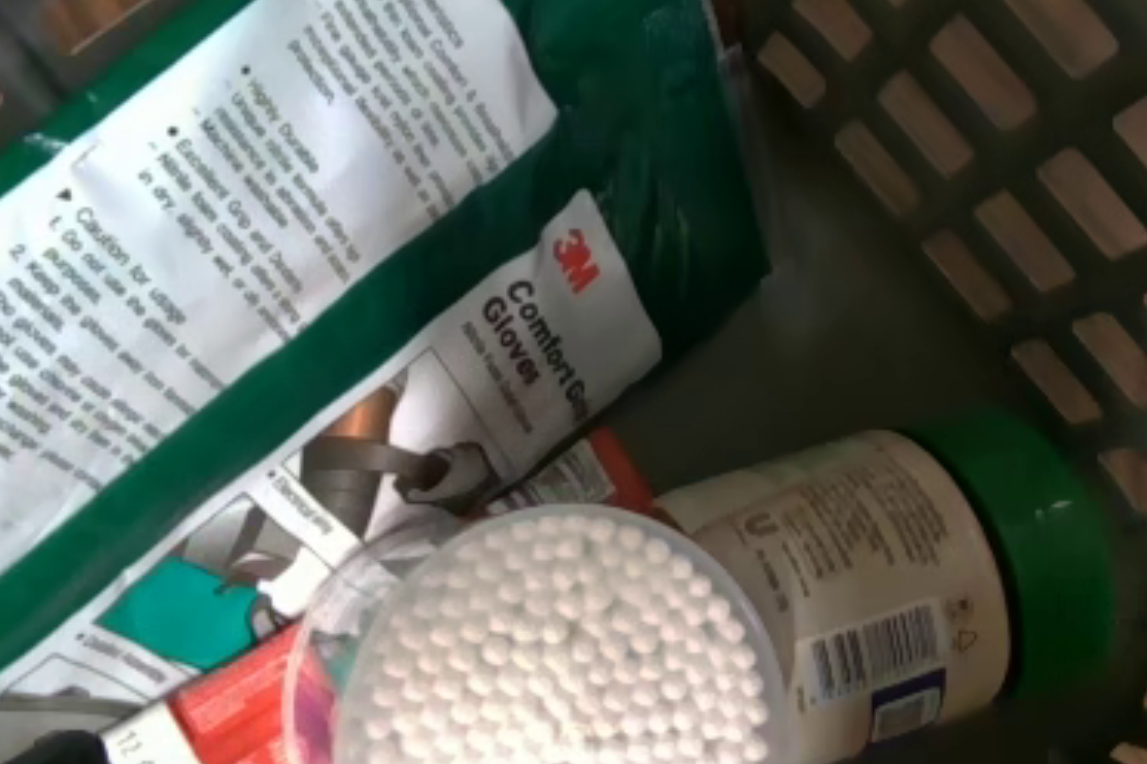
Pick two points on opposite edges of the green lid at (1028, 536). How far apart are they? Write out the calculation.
True size: about 6.1 cm
Opposite edges: (979, 412), (1085, 676)
Apparent size = sqrt((1085 - 979)^2 + (676 - 412)^2) = 284 px
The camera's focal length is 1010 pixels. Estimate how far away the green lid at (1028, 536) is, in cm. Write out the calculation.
Distance = focal length * true size / apparent size = 1010 * 6.1 / 284 = 21.7 cm
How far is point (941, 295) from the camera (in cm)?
26.7
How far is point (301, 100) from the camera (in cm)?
16.8
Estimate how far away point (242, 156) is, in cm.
16.5
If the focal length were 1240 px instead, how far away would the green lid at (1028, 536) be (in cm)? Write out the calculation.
Distance = focal length * true size / apparent size = 1240 * 6.1 / 284 = 26.6 cm
